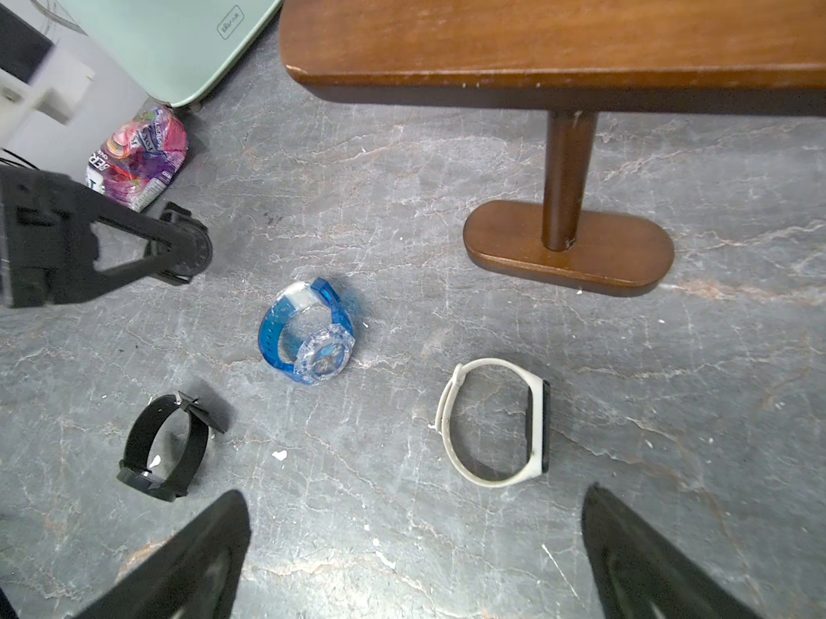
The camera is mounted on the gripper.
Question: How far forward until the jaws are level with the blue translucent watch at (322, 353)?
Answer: 13.1 cm

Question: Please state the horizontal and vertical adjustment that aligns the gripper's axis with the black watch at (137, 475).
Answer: 18.9 cm left; 11.0 cm down

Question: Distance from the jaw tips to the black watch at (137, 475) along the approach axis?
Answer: 9.7 cm

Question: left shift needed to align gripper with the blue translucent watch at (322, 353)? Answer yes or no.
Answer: yes

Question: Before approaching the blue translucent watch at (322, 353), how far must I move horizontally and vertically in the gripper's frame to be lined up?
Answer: 6.5 cm left; 4.1 cm down

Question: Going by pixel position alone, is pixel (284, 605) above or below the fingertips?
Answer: below

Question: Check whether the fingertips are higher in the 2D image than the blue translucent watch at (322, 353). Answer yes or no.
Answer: no

